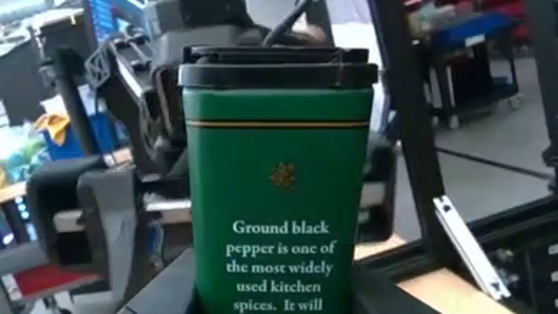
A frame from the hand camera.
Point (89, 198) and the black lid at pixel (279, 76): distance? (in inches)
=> 6.5
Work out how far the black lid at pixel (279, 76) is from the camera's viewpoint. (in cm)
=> 7.3
